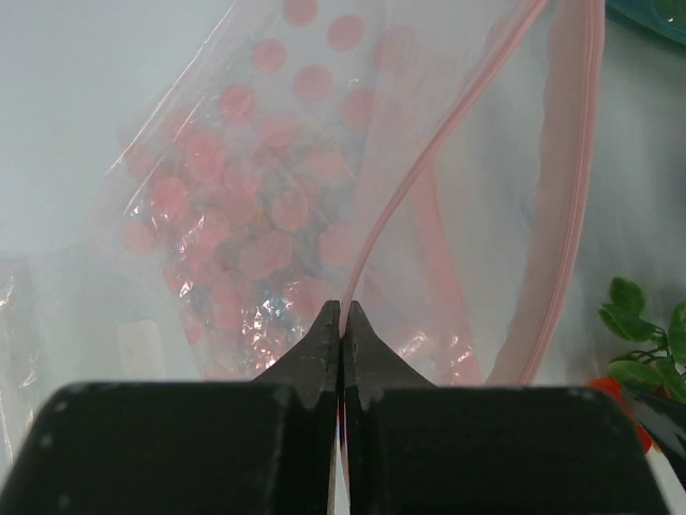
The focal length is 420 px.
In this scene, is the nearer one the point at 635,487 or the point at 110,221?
the point at 635,487

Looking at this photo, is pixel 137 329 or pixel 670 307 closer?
pixel 670 307

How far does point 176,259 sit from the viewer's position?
1.010ft

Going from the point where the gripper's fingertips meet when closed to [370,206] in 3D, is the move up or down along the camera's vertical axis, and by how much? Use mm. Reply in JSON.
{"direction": "up", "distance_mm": 53}

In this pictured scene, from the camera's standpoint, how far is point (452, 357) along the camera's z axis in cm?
25.8

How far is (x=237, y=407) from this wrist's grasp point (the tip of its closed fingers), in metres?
0.117

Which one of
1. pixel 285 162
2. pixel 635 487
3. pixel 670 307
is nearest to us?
pixel 635 487

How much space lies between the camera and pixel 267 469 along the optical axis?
0.031 meters

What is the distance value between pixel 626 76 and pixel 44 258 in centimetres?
43.2

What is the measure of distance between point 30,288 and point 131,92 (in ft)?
0.593

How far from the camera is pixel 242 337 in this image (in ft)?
0.961

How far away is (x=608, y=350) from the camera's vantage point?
23.6cm

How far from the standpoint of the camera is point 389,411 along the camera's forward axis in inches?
1.31

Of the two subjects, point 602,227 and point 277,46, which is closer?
point 602,227

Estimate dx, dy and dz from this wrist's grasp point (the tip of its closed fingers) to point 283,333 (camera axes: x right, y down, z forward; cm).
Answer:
(-4.1, 3.1, 13.6)

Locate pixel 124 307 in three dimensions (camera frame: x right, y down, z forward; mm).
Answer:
(-170, 36, 319)

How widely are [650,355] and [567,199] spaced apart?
3.75 inches

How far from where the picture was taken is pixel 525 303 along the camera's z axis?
247mm

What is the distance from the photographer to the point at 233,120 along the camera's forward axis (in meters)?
0.298

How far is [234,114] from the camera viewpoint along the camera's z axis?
298 mm

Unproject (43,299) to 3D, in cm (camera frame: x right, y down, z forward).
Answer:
(-24.8, 3.2, 33.9)

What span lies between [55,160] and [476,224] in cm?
33.3

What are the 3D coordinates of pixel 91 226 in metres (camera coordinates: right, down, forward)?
(-0.201, -0.027, 0.328)

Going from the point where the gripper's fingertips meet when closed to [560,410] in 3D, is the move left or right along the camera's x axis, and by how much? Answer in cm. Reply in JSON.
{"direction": "right", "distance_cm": 1.9}

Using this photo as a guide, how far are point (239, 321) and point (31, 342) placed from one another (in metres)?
0.192

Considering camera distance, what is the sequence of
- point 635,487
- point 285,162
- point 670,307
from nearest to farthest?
point 635,487 < point 670,307 < point 285,162
